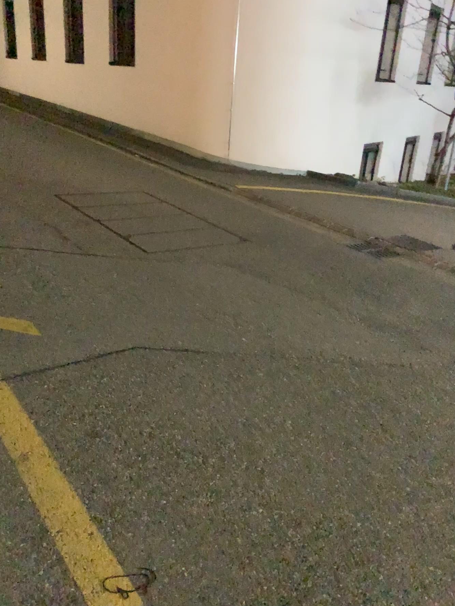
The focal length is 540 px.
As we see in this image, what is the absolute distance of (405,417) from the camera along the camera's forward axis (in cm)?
283

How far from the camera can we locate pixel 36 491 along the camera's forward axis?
6.81ft

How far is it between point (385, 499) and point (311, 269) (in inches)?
113

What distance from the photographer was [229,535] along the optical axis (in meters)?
1.98

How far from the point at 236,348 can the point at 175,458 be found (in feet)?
3.61

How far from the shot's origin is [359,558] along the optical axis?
6.39 feet

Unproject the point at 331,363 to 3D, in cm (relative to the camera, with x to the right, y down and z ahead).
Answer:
(63, 37, 329)

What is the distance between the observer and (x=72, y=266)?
14.1 feet

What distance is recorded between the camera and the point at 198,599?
5.70 feet

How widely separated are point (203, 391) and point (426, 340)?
1737 millimetres

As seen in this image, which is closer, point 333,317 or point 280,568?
point 280,568

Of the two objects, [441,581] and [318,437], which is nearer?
[441,581]

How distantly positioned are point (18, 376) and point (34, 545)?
1.14m

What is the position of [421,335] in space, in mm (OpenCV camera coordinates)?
(1350, 227, 3795)

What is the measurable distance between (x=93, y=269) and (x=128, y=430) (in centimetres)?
208

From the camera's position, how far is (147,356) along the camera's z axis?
3131 mm

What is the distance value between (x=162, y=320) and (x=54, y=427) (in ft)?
4.21

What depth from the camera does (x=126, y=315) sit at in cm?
360

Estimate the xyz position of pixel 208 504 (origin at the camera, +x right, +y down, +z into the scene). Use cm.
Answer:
(-7, 79, 211)

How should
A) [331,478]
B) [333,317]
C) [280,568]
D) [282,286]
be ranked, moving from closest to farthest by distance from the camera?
[280,568], [331,478], [333,317], [282,286]

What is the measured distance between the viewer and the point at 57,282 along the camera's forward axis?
397 centimetres

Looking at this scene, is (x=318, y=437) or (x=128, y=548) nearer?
(x=128, y=548)

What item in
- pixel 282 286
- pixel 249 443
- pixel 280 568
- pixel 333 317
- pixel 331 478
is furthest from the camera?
pixel 282 286
